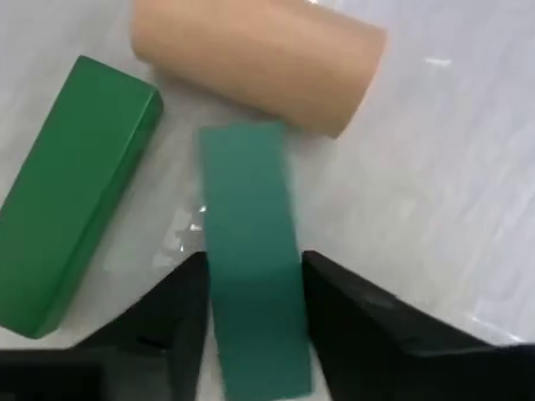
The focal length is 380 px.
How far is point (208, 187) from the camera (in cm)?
9.8
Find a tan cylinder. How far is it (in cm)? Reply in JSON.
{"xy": [282, 54], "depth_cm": 8.6}
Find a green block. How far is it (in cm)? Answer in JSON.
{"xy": [57, 210], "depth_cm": 9.4}
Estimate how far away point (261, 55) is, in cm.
8.7
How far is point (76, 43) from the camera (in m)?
0.117
